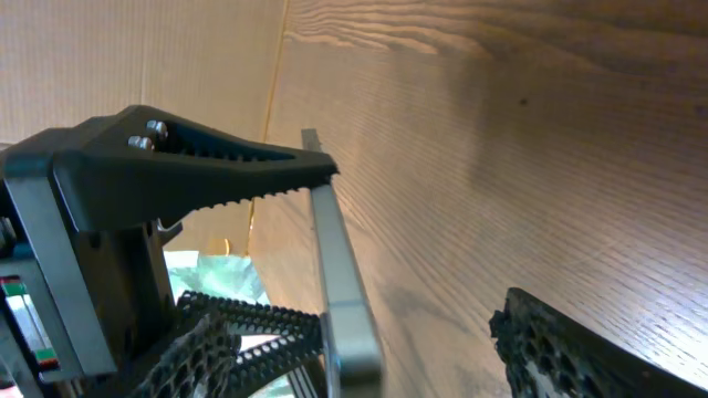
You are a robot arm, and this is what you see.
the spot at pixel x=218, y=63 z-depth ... 63.4 cm
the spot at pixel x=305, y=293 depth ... 50.8 cm
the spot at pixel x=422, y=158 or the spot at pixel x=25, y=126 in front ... The spot at pixel x=422, y=158
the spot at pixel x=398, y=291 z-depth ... 32.5 cm
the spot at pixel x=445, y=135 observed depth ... 28.3 cm
